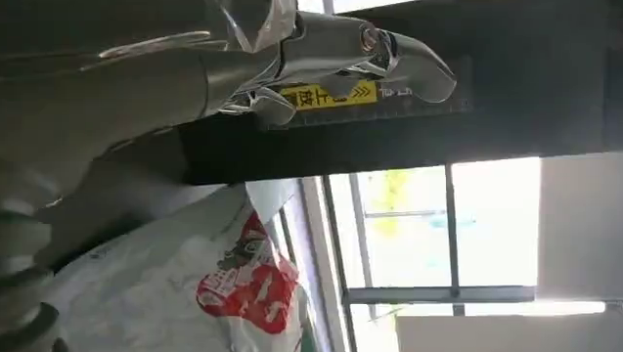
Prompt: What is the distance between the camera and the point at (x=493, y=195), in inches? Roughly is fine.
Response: approximately 84 in

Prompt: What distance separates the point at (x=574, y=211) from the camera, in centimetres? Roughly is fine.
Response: approximately 184 cm

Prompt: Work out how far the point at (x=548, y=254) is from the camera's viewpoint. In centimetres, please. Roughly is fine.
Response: approximately 193 cm

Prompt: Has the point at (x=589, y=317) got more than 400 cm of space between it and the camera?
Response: nope

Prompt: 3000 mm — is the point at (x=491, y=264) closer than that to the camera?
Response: yep

